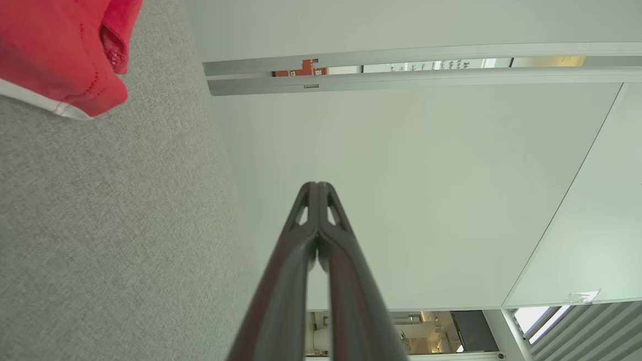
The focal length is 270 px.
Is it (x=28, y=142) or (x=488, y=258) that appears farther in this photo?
(x=488, y=258)

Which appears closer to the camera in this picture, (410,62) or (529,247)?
(410,62)

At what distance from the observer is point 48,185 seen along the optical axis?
13.2 centimetres

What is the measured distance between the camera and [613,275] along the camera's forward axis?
1018 millimetres

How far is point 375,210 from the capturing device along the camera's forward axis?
843mm

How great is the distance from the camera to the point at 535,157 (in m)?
0.726

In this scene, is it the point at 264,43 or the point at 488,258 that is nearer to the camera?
the point at 264,43

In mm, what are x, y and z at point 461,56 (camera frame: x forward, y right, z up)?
(581, 301, 266)

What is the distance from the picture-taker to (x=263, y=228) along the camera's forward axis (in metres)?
0.894

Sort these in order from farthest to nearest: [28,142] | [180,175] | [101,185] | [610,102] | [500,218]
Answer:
1. [500,218]
2. [610,102]
3. [180,175]
4. [101,185]
5. [28,142]

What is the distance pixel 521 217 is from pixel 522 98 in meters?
0.403

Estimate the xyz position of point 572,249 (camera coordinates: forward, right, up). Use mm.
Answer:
(946, 873, -239)

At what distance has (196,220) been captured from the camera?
0.933ft

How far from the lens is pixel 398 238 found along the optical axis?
911mm

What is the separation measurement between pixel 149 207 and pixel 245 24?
49.0 centimetres

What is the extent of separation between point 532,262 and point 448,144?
2.090 feet

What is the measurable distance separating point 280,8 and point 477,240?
35.25 inches

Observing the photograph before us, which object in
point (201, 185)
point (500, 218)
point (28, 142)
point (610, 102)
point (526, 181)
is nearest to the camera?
point (28, 142)

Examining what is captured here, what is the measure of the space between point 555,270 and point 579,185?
0.402 meters

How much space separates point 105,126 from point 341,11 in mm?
516

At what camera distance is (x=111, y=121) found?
174 millimetres

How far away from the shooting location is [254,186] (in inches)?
31.35

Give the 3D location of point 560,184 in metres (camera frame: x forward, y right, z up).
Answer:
(0.776, 0.679, -0.010)
